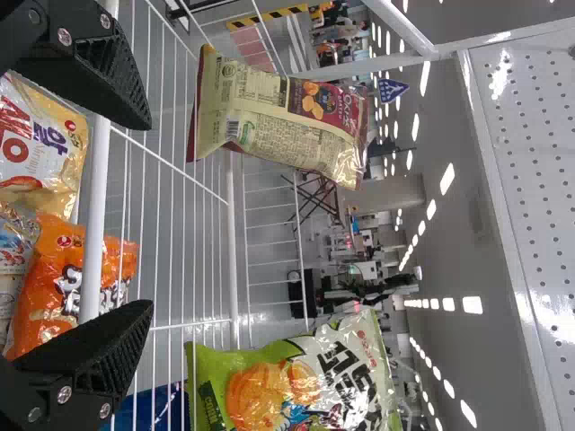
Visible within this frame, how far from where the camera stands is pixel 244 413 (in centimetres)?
34.3

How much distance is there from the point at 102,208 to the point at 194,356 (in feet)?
0.628

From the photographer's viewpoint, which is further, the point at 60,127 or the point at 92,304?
the point at 60,127

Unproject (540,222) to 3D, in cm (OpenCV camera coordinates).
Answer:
(28.7, 1.0, 40.5)

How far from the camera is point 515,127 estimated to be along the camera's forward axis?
1.419 feet

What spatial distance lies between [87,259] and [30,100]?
0.357 meters

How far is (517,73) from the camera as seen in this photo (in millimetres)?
442

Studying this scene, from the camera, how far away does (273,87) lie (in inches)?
17.41

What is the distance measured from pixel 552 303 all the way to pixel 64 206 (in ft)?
2.039

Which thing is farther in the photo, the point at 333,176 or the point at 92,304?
the point at 333,176

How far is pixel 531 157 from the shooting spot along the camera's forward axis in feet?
1.382

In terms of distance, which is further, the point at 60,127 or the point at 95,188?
the point at 60,127

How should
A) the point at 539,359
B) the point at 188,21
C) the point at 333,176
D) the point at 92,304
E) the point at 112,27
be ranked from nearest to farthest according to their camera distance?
the point at 112,27, the point at 92,304, the point at 539,359, the point at 333,176, the point at 188,21

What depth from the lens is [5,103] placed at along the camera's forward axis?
0.418m

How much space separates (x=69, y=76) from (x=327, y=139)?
38.3cm

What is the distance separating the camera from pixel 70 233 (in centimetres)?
42.0

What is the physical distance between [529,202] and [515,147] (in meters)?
0.070

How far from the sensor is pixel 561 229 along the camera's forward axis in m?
0.397

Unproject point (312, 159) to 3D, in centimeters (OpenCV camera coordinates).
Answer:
(2.7, -7.1, 46.3)

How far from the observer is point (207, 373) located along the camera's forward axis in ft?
1.178

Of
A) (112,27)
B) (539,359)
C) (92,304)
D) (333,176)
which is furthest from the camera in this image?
(333,176)

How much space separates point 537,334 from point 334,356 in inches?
8.83

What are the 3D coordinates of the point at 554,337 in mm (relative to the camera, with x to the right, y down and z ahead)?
(286, 135, 381)
